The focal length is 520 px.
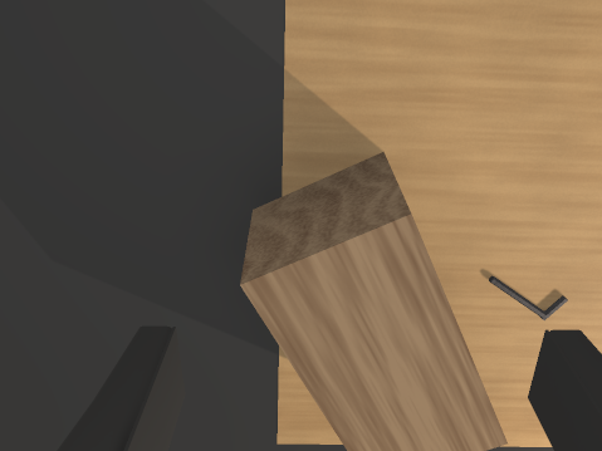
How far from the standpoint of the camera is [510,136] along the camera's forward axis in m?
0.202

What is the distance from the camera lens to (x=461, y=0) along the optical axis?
7.08 inches

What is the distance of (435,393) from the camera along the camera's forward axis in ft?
0.621

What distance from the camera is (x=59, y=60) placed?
18.8 cm

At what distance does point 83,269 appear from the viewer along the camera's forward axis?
0.229 meters

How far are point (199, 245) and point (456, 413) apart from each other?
0.125m

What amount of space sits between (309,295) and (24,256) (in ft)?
0.448

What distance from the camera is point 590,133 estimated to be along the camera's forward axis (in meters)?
0.202

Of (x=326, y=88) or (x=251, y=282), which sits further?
(x=326, y=88)

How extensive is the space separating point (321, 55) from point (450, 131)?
2.29 inches

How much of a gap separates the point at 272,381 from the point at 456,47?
6.96 inches

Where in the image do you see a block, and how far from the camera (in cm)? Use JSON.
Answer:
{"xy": [368, 323], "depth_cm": 17.4}

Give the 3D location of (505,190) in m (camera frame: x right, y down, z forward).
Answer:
(0.085, -0.015, 0.213)

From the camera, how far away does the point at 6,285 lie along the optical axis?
0.233 metres

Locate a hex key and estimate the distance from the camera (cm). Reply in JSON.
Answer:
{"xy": [527, 302], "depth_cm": 23.6}

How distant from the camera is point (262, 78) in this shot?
0.629 ft

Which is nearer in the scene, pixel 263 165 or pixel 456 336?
pixel 456 336

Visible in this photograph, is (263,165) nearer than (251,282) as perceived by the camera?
No

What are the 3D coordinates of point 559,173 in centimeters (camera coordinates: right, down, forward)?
(10.6, -2.1, 21.0)
